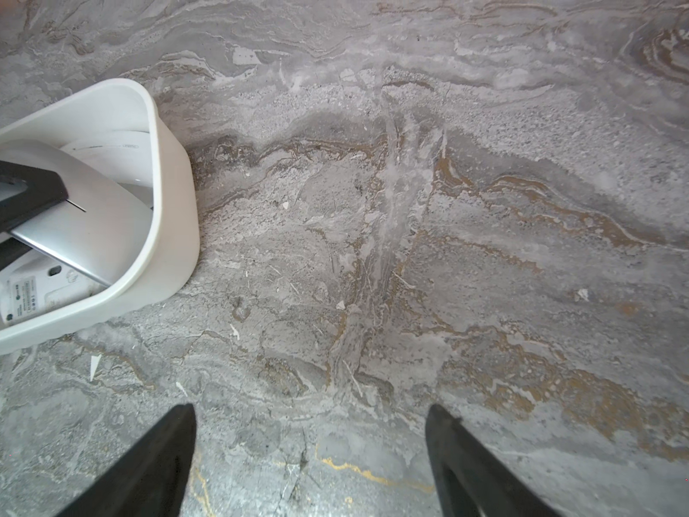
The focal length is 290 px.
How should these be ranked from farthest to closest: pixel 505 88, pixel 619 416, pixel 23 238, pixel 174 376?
pixel 505 88
pixel 174 376
pixel 619 416
pixel 23 238

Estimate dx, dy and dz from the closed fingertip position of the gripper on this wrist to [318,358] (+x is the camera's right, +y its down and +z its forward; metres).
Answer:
(-0.008, 0.014, 0.104)

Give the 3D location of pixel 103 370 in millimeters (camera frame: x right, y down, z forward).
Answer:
(-195, 85, 213)

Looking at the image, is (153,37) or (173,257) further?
(153,37)

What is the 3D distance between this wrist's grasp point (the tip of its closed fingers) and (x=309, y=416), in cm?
10.7

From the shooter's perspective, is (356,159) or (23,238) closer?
(23,238)

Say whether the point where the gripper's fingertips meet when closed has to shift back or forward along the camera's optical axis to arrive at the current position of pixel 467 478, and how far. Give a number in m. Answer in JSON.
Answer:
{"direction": "back", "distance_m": 0.020}

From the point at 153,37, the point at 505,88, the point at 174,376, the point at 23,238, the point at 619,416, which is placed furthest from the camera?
the point at 153,37

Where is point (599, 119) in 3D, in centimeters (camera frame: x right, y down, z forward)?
(17.2, -8.9, 22.0)

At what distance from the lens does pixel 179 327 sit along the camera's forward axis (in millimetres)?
215

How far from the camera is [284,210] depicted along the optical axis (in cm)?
23.0

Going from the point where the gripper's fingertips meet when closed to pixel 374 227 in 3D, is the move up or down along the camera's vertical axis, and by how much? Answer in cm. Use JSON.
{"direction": "up", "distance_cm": 7.1}

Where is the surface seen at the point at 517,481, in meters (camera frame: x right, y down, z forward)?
(0.036, 0.045, 0.067)

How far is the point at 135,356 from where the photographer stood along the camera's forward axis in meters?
0.212

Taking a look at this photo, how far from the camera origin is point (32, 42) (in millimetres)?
340

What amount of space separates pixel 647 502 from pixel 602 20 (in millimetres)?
291

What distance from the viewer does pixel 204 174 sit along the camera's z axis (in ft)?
0.812

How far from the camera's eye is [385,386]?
7.51 inches

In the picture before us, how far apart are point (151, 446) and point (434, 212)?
0.200 m

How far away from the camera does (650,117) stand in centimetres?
21.7

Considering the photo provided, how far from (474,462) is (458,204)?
172mm

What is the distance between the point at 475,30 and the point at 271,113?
182 millimetres

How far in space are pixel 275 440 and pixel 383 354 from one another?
88 millimetres

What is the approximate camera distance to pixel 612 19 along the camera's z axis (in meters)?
0.239

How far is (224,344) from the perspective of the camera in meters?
0.208

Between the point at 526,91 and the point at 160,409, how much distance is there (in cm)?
35.1

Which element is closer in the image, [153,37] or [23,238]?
[23,238]
